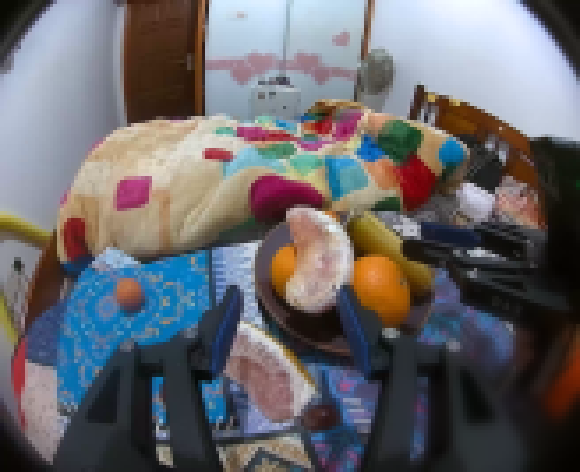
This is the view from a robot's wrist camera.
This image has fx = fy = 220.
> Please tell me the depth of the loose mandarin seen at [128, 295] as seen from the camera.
About 173 millimeters
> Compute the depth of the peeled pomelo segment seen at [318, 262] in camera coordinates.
About 161 millimeters
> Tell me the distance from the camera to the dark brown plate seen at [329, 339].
About 164 millimeters
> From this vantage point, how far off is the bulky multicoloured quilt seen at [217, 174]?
About 456 millimeters
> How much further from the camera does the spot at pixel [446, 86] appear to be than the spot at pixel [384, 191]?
About 452 millimeters
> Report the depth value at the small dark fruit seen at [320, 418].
About 118 millimeters
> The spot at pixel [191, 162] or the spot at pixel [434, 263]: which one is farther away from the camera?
The spot at pixel [191, 162]
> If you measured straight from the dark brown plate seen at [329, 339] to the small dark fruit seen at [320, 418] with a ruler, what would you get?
About 66 millimeters
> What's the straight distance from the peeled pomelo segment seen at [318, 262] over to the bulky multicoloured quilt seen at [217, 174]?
About 376 millimeters
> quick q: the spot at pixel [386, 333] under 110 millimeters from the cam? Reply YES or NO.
YES
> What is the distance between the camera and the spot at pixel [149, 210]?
About 376 millimeters
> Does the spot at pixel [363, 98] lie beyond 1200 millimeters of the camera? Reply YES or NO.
YES
